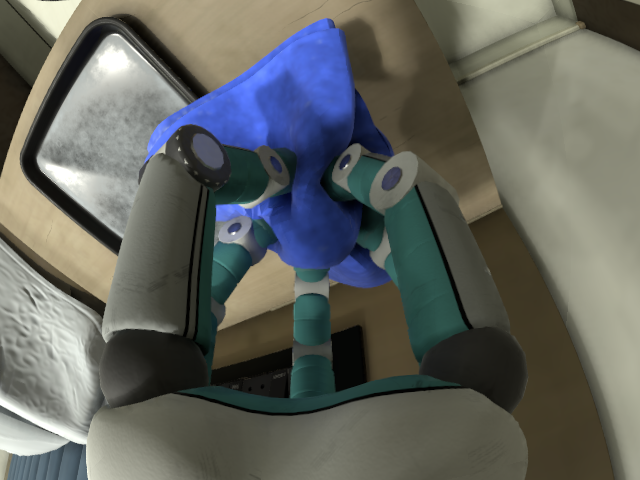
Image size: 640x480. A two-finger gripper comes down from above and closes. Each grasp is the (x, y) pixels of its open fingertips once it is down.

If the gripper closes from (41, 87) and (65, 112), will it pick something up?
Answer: Yes

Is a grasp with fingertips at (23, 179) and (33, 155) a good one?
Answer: No

